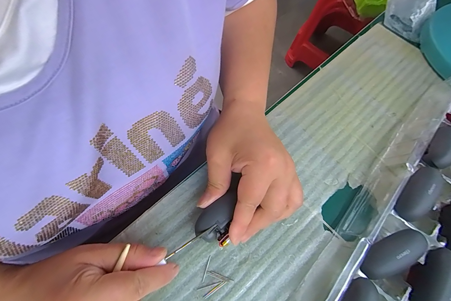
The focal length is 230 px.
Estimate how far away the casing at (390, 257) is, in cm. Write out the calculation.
Edges: (360, 270), (425, 238)
Real span ≈ 6.7 cm
Apparent span = √((425 - 360)² + (270 - 238)²) = 72 px
Depth = focal length · real span / apparent span = 230 · 6.7 / 72 = 21.4 cm
